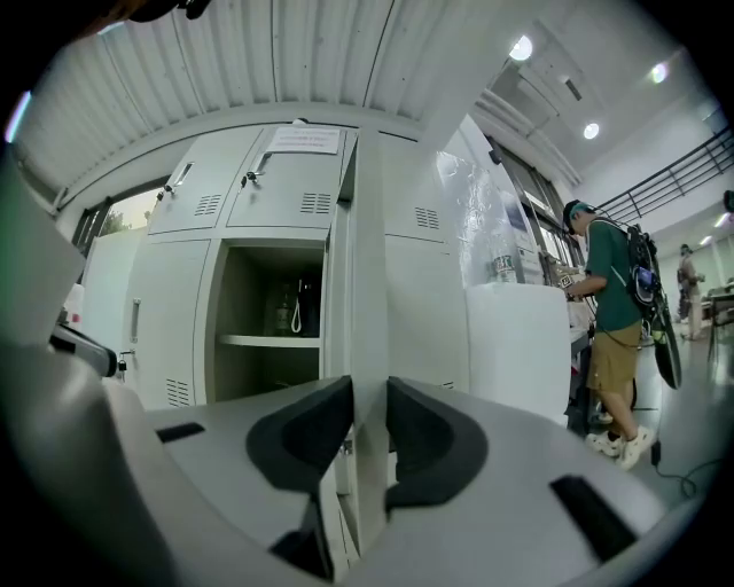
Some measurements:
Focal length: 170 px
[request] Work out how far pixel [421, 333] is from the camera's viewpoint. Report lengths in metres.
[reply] 0.358 m.
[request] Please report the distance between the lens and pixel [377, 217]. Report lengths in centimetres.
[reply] 12.0 cm.
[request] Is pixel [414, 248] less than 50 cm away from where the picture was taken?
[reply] Yes.
